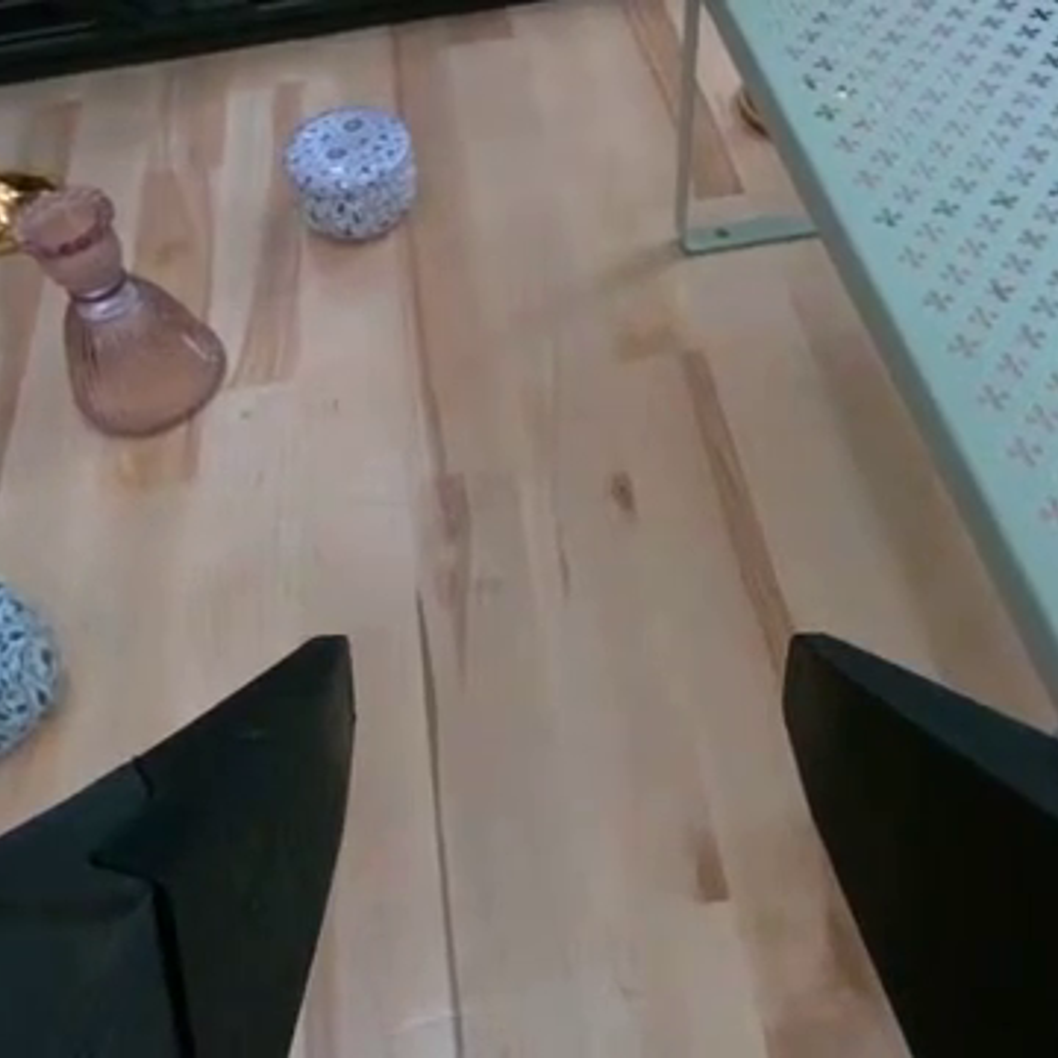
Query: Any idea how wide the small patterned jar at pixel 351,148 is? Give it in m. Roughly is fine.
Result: 0.06 m
